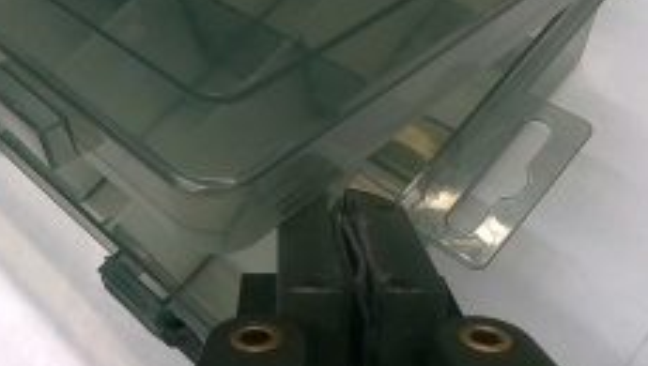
distance camera pixel column 142, row 15
[centimetres] A rough figure will do. Return JSON.
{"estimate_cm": 17}
What's the depth of pixel column 319, row 291 in this frame? [centimetres] A rough figure will do. Return JSON.
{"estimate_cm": 8}
Answer this for the image: pixel column 466, row 344 closer to the camera than pixel column 69, row 319? Return JSON.
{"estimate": true}
how about pixel column 545, row 198, is it farther than 30 cm from the camera
Return JSON.
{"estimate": false}
What's nearer the camera in this picture, pixel column 291, row 201 or pixel column 638, row 71? Return JSON.
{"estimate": "pixel column 291, row 201"}
Estimate the distance that separates pixel column 142, row 15 and pixel column 69, row 319. [centimetres] A rough figure will do. Return JSON.
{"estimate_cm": 9}
I want to know how far pixel column 291, row 201 is from pixel column 466, row 344. [centimetres] A rough figure will do. Return JSON.
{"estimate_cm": 4}
